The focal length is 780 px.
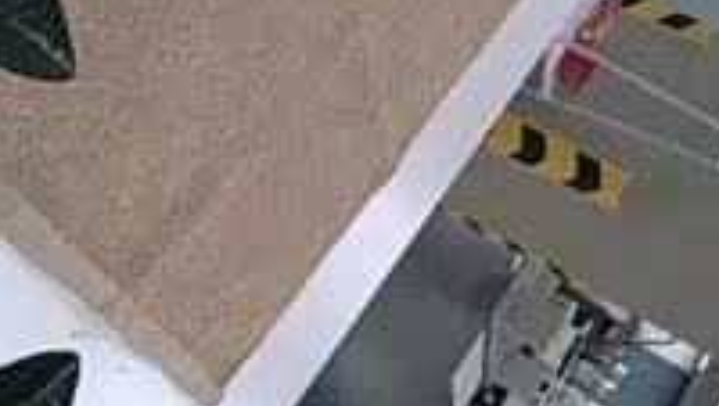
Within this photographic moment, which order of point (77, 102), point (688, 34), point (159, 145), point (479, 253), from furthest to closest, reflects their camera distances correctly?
point (479, 253) → point (688, 34) → point (159, 145) → point (77, 102)

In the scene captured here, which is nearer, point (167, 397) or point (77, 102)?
point (77, 102)

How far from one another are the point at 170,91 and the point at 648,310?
274.4cm

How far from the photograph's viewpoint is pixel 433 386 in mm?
6093

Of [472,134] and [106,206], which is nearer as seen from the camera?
[106,206]

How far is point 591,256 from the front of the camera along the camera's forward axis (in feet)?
8.912

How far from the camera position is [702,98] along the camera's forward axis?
7.847ft

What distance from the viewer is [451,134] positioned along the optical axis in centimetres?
64.5

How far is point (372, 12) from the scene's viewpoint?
0.413 metres

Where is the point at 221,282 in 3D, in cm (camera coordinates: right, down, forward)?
(-7.2, 4.2, 40.9)

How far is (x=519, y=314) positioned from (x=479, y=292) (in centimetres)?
148.5

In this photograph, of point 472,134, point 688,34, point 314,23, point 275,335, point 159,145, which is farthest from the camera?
point 688,34

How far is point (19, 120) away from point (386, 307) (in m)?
3.717

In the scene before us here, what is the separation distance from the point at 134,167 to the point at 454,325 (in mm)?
5398

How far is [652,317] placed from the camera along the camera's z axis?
111.21 inches

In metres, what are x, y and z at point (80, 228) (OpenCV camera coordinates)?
(-0.108, 0.010, 0.303)

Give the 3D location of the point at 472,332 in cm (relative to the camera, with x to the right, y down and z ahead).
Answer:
(93.4, 107.0, 643.7)

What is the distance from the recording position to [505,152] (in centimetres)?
246.2

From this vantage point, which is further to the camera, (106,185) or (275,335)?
(275,335)

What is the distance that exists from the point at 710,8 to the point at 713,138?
0.492m

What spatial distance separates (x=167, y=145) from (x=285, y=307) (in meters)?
0.196

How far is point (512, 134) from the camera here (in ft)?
8.007

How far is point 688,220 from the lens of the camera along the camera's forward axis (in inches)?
87.49
